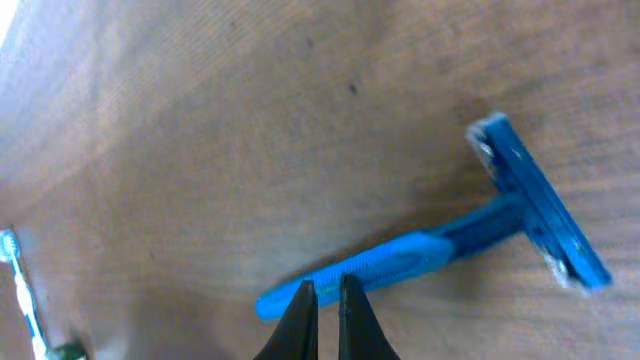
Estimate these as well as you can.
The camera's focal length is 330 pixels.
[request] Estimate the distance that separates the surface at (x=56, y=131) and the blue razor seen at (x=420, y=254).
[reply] 29.1 cm
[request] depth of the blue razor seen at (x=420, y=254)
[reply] 9.1 cm
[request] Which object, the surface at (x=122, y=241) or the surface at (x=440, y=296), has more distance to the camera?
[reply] The surface at (x=122, y=241)
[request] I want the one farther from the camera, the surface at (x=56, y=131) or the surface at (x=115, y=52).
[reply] The surface at (x=56, y=131)
